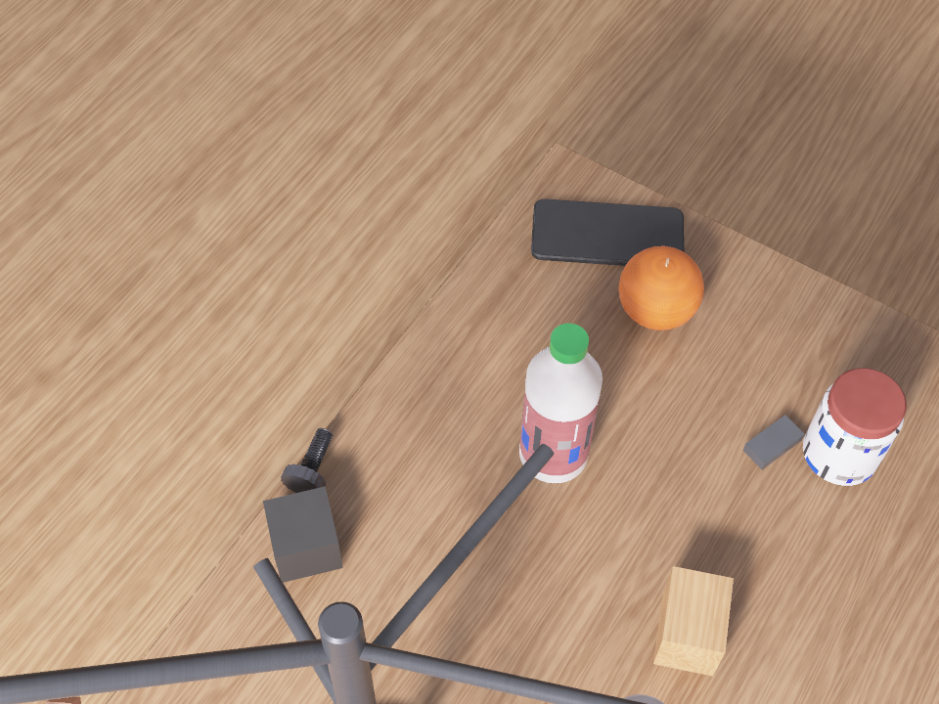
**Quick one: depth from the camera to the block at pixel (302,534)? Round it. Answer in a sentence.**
From where the picture was taken, the block at pixel (302,534) is about 1.10 metres away.

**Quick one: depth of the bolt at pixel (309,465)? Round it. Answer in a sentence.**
From where the picture was taken, the bolt at pixel (309,465) is about 1.16 metres away.

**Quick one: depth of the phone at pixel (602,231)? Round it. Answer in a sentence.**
From where the picture was taken, the phone at pixel (602,231) is about 1.32 metres away.

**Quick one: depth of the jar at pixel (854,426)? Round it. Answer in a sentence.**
From where the picture was taken, the jar at pixel (854,426) is about 1.10 metres away.

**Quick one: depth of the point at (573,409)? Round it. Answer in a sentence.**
From where the picture was taken, the point at (573,409) is about 1.07 metres away.

